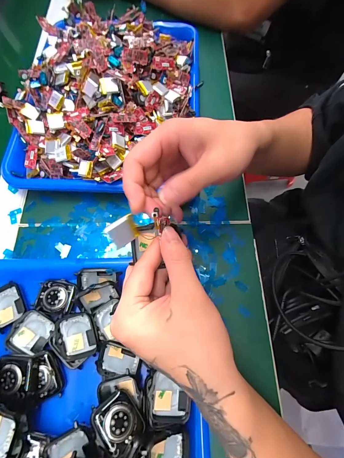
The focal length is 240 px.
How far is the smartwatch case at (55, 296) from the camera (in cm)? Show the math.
Opposite edges: (62, 280), (50, 315)
Physical span ≈ 4.2 cm
Apparent span = √((62 - 50)² + (315 - 280)²) = 37 px
Distance = focal length · physical span / apparent span = 240 · 4.2 / 37 = 27.2 cm
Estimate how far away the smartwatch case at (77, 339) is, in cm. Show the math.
Opposite edges: (52, 343), (94, 330)
Physical span ≈ 4.4 cm
Apparent span = √((94 - 52)² + (343 - 330)²) = 44 px
Distance = focal length · physical span / apparent span = 240 · 4.4 / 44 = 24.0 cm
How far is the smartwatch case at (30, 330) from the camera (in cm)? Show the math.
Opposite edges: (42, 313), (19, 354)
Physical span ≈ 4.9 cm
Apparent span = √((42 - 19)² + (354 - 313)²) = 47 px
Distance = focal length · physical span / apparent span = 240 · 4.9 / 47 = 25.0 cm
